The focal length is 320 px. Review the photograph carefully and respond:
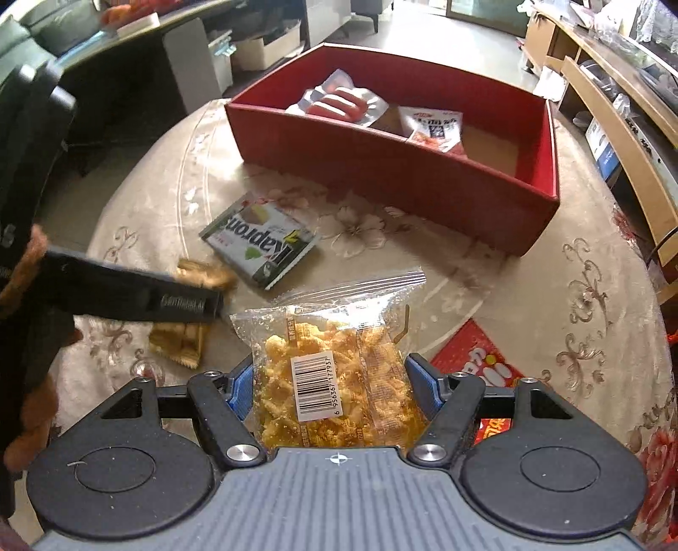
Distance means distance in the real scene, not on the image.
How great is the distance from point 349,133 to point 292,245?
0.297 feet

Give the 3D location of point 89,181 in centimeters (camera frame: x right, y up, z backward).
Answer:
(-79.7, 33.7, -73.6)

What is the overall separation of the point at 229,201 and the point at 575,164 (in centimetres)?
39.0

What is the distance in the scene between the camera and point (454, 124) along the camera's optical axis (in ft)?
0.832

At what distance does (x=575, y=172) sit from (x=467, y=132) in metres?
0.140

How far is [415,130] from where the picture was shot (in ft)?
0.780

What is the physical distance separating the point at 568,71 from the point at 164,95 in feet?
3.091

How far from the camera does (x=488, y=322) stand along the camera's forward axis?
0.663 ft

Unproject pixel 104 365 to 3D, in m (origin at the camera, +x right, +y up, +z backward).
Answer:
(-0.187, -0.063, -0.196)

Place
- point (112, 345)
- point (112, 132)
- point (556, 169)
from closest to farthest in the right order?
point (556, 169), point (112, 345), point (112, 132)

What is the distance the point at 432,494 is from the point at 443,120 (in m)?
0.315

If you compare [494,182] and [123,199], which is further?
[123,199]

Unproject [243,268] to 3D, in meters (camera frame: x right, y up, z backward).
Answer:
(-0.066, 0.013, -0.213)

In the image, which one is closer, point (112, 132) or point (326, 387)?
point (326, 387)

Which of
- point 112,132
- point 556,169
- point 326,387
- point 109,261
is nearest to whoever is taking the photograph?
point 326,387

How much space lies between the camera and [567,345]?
0.617 feet

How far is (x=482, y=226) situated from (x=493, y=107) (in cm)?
17.3

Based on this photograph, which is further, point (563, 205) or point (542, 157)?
point (563, 205)

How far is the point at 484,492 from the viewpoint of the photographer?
4.2 cm

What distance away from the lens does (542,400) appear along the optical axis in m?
0.073

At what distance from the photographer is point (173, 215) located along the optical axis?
264 mm

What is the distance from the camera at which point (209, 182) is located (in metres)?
0.281

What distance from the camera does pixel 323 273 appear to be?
0.743 ft
